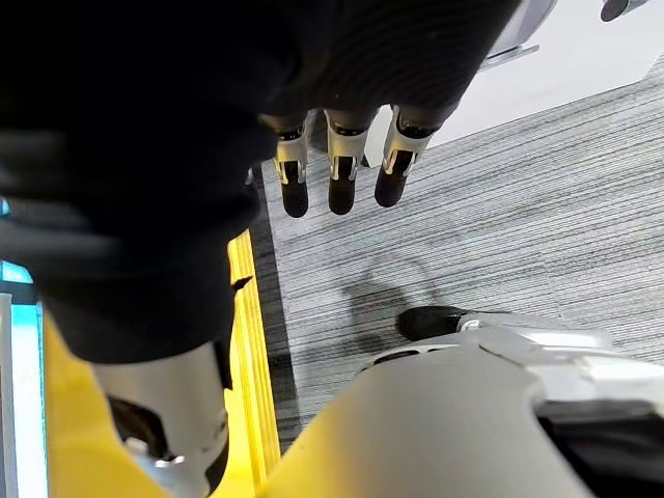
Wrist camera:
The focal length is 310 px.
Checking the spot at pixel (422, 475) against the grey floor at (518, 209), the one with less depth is the spot at pixel (422, 475).
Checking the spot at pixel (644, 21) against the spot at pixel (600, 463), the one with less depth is the spot at pixel (600, 463).
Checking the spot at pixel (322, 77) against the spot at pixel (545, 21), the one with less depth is the spot at pixel (322, 77).
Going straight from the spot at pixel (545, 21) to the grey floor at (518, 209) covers 25.5 cm.
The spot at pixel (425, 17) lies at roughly 5.2 cm from the camera.
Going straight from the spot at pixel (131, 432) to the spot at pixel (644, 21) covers 63.4 cm.
